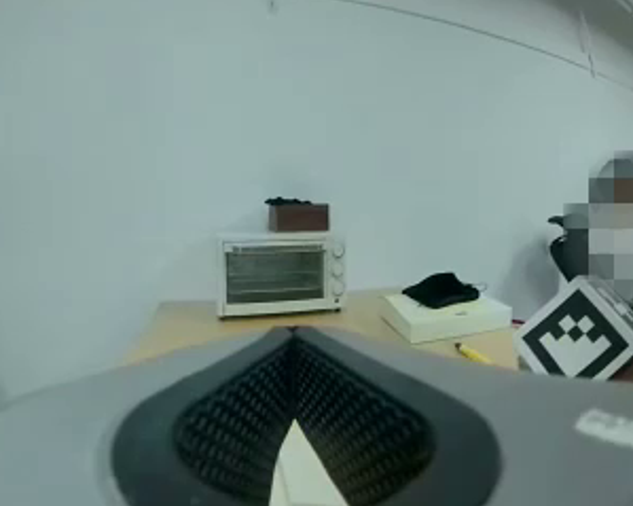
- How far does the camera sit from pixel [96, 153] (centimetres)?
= 100.4
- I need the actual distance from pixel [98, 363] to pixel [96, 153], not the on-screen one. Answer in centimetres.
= 82.5
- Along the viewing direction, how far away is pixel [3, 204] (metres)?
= 0.914
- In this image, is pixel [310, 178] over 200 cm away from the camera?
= No
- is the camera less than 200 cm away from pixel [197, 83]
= Yes
